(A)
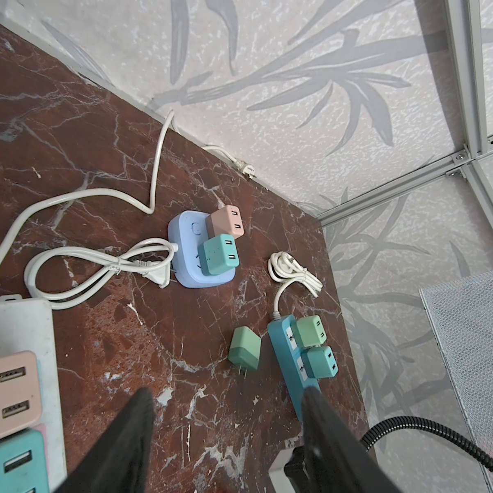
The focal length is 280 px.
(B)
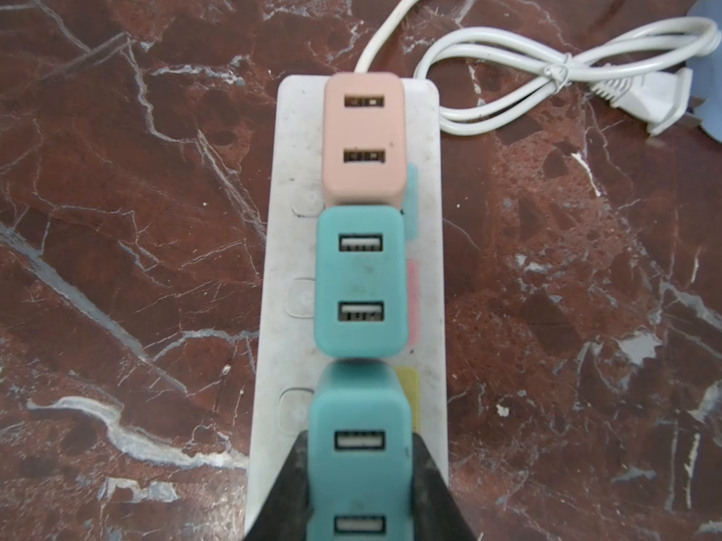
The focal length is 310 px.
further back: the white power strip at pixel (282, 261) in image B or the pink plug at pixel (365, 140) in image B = The white power strip
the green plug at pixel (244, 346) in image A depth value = 0.384 m
